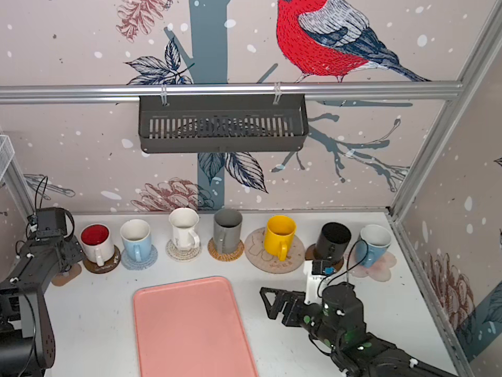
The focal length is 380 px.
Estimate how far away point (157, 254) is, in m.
1.12
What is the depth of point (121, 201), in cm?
125.6
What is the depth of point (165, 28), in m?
0.87
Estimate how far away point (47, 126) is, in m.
1.04
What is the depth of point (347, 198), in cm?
122.9
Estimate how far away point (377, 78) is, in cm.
94.4
